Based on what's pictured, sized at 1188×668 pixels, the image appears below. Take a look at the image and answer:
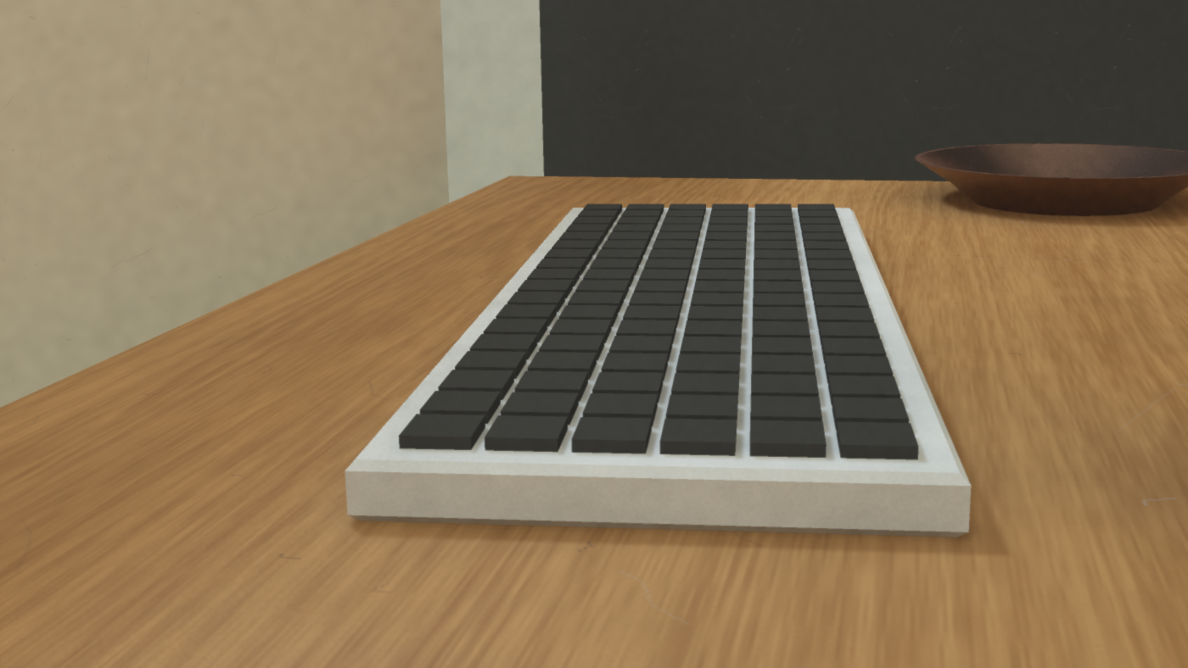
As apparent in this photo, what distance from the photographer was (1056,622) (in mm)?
243

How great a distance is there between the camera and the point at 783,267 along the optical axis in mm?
473

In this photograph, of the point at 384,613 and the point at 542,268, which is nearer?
the point at 384,613

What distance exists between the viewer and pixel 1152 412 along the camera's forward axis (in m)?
0.361

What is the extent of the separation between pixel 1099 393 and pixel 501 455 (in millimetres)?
181

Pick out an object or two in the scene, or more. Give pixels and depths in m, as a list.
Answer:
- keyboard [678,388]: 0.330 m

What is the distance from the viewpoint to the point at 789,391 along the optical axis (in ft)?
1.071

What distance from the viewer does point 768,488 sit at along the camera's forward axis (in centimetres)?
28.2

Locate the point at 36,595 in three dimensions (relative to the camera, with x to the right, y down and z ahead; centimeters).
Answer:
(-10.7, 5.0, 26.2)

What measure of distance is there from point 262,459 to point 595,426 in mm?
89

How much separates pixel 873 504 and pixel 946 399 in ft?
0.345

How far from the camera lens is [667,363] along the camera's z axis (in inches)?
14.20

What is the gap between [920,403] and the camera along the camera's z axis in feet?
1.068

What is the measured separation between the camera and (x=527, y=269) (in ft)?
1.619

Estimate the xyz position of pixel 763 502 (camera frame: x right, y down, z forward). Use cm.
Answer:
(3.5, 3.5, 28.2)

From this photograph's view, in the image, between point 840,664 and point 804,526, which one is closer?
point 840,664

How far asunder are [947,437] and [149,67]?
0.365 meters

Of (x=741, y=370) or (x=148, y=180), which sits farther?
(x=148, y=180)
